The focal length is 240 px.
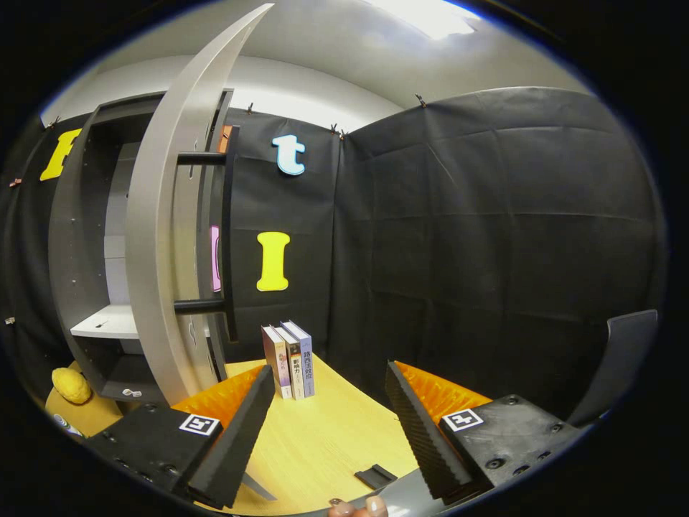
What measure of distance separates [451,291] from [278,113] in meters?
1.344

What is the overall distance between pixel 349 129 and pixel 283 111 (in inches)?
18.79

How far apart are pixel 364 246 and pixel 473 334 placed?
673 millimetres

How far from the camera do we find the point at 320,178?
1.183 metres

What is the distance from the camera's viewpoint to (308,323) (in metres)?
1.180

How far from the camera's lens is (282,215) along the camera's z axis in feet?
3.464

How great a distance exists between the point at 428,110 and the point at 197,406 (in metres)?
1.245

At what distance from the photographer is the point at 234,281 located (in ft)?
3.042

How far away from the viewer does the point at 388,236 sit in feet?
3.375

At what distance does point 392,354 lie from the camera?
39.33 inches

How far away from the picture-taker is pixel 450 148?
789 mm

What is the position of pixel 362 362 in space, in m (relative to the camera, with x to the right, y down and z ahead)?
(0.107, 0.635, 1.128)

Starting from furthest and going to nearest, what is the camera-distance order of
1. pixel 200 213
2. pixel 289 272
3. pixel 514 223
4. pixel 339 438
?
1. pixel 289 272
2. pixel 514 223
3. pixel 339 438
4. pixel 200 213

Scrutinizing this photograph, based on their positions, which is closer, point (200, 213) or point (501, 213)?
point (200, 213)

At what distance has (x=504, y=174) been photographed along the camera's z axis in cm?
64.5

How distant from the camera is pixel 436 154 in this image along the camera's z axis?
0.839 meters

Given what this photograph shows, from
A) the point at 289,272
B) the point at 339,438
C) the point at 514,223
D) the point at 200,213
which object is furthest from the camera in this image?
the point at 289,272

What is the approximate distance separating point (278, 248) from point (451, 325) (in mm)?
847

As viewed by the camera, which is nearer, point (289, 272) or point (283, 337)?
point (283, 337)

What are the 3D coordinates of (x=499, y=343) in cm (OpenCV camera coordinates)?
(56.8, 34.0, 65.0)

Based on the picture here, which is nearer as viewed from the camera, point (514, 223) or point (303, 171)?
point (514, 223)

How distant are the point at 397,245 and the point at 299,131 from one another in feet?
2.889

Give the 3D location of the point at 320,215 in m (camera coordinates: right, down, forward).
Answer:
(-0.124, -0.260, 1.191)
